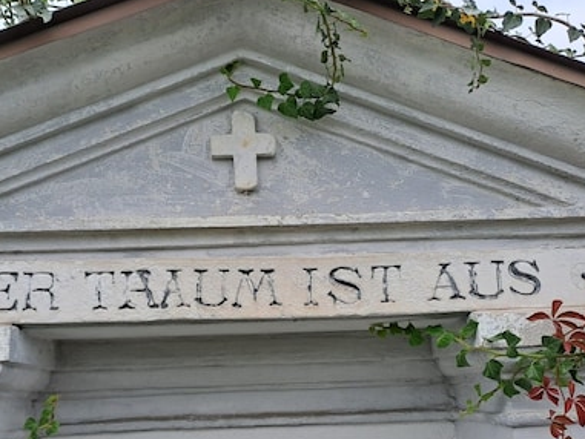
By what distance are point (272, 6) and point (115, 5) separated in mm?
498

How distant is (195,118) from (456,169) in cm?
88

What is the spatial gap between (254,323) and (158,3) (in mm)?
1027

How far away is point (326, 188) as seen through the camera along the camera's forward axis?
266 centimetres

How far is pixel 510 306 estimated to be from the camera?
258 centimetres

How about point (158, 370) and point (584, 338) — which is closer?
point (584, 338)

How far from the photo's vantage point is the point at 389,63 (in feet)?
8.59

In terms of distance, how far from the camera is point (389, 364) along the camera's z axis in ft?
10.3

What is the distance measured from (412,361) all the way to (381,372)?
12 cm

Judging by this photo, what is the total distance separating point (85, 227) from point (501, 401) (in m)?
1.42

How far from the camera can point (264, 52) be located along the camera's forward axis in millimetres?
2738

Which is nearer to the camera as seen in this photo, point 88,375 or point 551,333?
point 551,333

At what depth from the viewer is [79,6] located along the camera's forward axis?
2401 millimetres

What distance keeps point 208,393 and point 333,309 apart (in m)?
0.86

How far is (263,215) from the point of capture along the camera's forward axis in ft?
8.52

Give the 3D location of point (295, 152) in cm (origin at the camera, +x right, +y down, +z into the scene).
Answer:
(1, -22, 269)

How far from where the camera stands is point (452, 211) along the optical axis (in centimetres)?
262

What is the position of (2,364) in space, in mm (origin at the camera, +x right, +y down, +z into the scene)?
(-874, 437, 2443)

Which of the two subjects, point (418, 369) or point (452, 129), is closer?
point (452, 129)

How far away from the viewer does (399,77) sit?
8.63 ft

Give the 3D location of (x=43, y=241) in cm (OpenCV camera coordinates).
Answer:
(-79, 7, 258)
